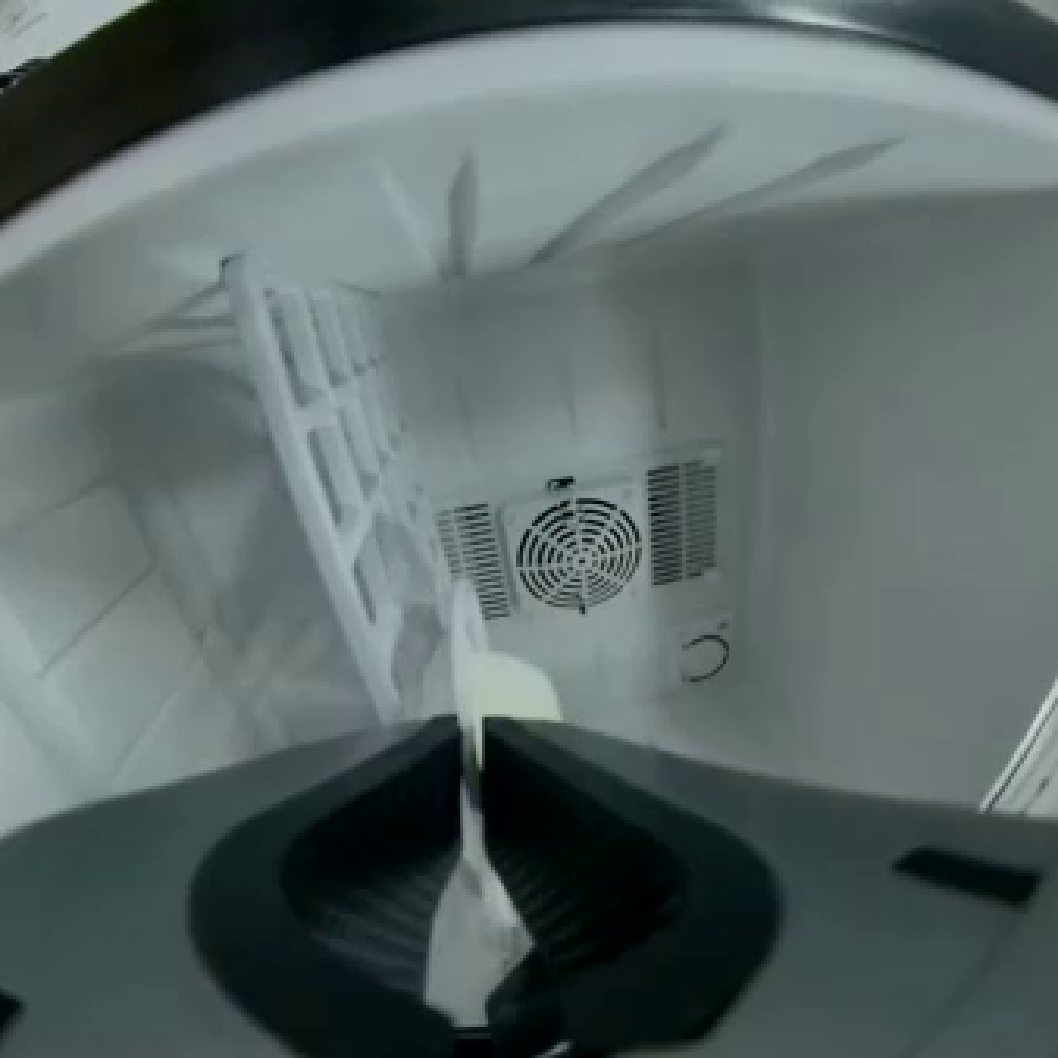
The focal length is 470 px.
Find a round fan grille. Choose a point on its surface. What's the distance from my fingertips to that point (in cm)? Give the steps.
Where the fingertips would meet: pixel (508, 704), depth ≈ 11.0 cm
Round fan grille: pixel (580, 552), depth ≈ 29.0 cm
Ahead = object depth − fingertip depth = 29.0 − 11.0 = 18.0 cm
Right of the fingertips ≈ 5.7 cm
Down from the fingertips ≈ -1.2 cm
Straight-line distance = √(ahead² + right² + down²) = √(18.0² + 5.7² + (-1.2)²) = 18.9 cm
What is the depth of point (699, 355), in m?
0.258
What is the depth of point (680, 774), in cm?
7.0
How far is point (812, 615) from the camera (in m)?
0.253
